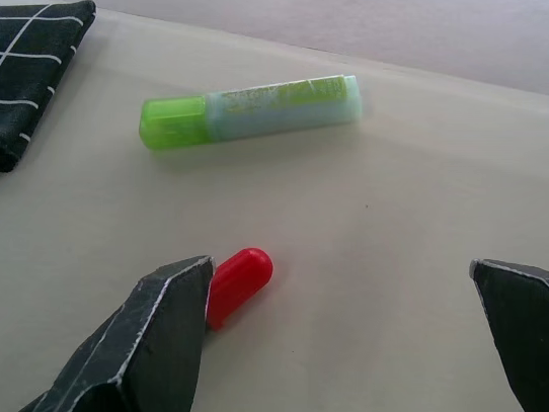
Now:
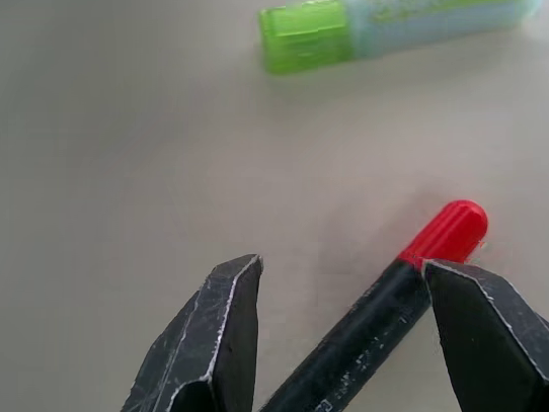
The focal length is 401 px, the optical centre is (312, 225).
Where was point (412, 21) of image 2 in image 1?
[258, 114]
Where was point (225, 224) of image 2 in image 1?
[71, 254]
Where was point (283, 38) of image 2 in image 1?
[154, 121]
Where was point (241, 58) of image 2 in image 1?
[130, 136]
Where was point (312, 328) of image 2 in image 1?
hidden
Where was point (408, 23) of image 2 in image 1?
[254, 115]
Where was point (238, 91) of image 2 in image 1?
[119, 159]
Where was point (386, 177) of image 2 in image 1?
[211, 228]
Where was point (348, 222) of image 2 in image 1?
hidden
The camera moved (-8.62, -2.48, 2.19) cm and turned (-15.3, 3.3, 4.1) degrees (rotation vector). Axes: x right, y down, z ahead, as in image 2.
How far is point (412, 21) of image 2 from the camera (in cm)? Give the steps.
Same point in image 1: (258, 114)
Lens distortion: small
Corrected for the turn = (258, 114) rotated by (15.3, -3.3, -4.1) degrees = (213, -10)
Parallax in x = 213 - 412 = -199 px
Pixels from centre = 213 - 312 = -99 px
Depth = (focal length · move right - pixels from centre · move ahead) / parallax = (401 · (-8.62) - (-99) · 2.19) / (-199) = (-3456.62 - (-216.81)) / (-199) = -3239.81 / (-199) = 16.3 cm
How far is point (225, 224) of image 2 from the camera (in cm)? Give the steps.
Same point in image 1: (71, 254)
Lens distortion: small
Corrected for the turn = (71, 254) rotated by (15.3, -3.3, -4.1) degrees = (34, 164)
Parallax in x = 34 - 225 = -191 px
Pixels from centre = 34 - 312 = -278 px
Depth = (focal length · move right - pixels from centre · move ahead) / parallax = (401 · (-8.62) - (-278) · 2.19) / (-191) = (-3456.62 - (-608.82)) / (-191) = -2847.8 / (-191) = 14.9 cm
